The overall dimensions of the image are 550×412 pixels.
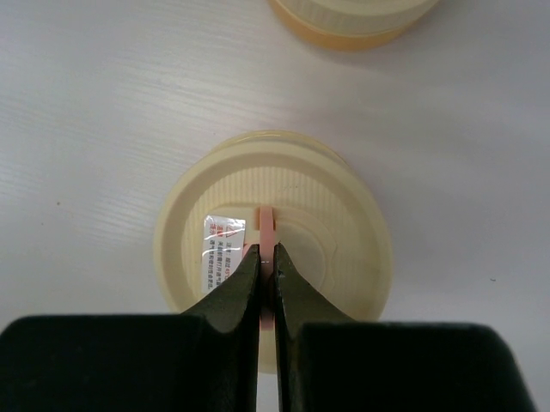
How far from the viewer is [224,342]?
1.65 inches

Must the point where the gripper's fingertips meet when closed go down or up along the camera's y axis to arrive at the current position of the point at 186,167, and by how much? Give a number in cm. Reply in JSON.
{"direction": "up", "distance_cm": 4.9}

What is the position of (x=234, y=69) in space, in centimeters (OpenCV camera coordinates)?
(-2.7, -9.1, 22.0)

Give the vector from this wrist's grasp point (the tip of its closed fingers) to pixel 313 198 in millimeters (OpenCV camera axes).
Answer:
(21, -25, 1)

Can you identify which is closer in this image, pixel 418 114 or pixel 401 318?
pixel 418 114

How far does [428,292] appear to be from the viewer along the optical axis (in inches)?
9.42

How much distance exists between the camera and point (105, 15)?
8.60 inches

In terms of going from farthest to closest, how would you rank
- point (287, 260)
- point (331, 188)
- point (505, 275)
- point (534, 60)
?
point (505, 275), point (534, 60), point (331, 188), point (287, 260)

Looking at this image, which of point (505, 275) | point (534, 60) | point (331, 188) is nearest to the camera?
point (331, 188)

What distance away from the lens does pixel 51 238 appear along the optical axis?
0.248 m

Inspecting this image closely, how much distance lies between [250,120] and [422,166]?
0.390 feet

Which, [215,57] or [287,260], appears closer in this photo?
[287,260]

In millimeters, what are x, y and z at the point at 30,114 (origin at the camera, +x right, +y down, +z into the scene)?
(-171, -66, 233)

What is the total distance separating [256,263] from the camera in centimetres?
12.1

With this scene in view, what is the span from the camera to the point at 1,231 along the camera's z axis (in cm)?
24.9

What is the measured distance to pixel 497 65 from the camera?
0.211 m

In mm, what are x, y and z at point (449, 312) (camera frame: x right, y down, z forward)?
(126, 75, 241)

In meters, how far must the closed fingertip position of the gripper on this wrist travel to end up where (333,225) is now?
0.032

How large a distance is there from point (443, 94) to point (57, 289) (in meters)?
0.310

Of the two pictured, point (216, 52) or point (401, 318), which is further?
point (401, 318)

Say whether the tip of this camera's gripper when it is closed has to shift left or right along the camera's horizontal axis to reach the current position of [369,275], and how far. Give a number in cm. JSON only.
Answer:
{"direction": "right", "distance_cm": 4.6}

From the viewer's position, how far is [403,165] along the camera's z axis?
0.225 metres

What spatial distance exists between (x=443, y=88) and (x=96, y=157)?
238 mm

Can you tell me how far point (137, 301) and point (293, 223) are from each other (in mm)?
165

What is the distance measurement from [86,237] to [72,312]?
63mm

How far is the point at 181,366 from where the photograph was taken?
3.2 cm

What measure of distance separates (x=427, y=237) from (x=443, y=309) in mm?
56
